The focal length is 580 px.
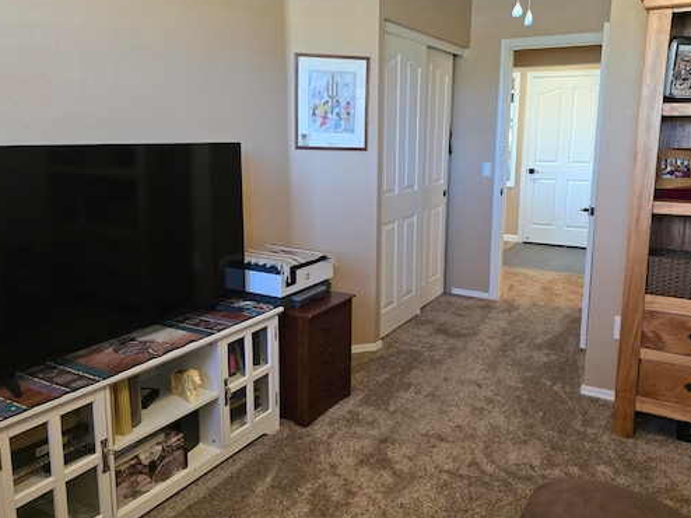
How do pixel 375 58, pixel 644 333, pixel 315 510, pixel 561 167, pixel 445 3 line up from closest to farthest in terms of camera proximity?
pixel 315 510
pixel 644 333
pixel 375 58
pixel 445 3
pixel 561 167

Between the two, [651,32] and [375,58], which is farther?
[375,58]

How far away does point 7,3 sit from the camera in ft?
6.50

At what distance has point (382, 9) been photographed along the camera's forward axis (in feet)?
11.1

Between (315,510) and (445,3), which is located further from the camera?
(445,3)

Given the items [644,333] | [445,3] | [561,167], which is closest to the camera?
[644,333]

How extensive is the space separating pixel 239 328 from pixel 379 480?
2.79 ft

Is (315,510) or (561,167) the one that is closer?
(315,510)

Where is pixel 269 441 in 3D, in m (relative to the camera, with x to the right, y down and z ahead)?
(-0.35, 0.83, 2.71)

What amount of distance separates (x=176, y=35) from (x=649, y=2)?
2034mm

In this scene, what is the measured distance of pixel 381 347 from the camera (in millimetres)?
3874

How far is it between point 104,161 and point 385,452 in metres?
1.67

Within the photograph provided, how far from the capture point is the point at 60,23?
214 centimetres

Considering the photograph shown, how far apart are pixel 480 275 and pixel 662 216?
2.21m

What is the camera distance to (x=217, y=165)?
2.55 metres

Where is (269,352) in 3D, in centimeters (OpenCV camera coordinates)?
(-35, 43, 271)

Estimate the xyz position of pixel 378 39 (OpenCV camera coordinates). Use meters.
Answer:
(0.20, -1.29, 3.39)

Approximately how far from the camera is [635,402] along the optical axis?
2700 mm

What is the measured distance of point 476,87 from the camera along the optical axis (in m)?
4.72

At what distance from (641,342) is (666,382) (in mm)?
213

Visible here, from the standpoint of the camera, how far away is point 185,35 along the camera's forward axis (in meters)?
2.63

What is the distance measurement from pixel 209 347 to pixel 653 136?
2.09 metres

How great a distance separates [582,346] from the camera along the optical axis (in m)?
3.89
